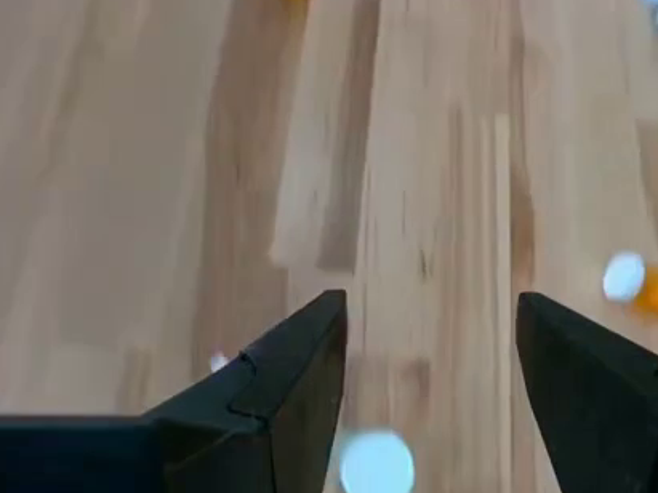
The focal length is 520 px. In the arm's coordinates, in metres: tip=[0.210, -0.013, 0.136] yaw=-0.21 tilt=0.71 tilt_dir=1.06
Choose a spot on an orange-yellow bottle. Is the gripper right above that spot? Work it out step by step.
Orange-yellow bottle: pixel (644, 287)
Spot straight below the gripper: (337, 366)
Gap right in the picture ≈ 0.175 m
Gap up in the picture ≈ 0.046 m
Picture right, in the arm's axes = (cos(yaw), sin(yaw)) = (cos(-0.21), sin(-0.21)) = (0.978, -0.208)
Picture up, in the arm's axes = (-sin(yaw), cos(yaw)) = (0.208, 0.978)
Move = gap right * picture right + gap up * picture up = 0.175 * (0.978, -0.208) + 0.046 * (0.208, 0.978) = (0.181, 0.009) m
Target = tip + move = (0.210, -0.013) + (0.181, 0.009) = (0.391, -0.004) m
Distance to move = sqrt(0.181^2 + 0.009^2) = 0.181 m
Lined up (within 0.02 m)? 0.181 >= 0.02, so no
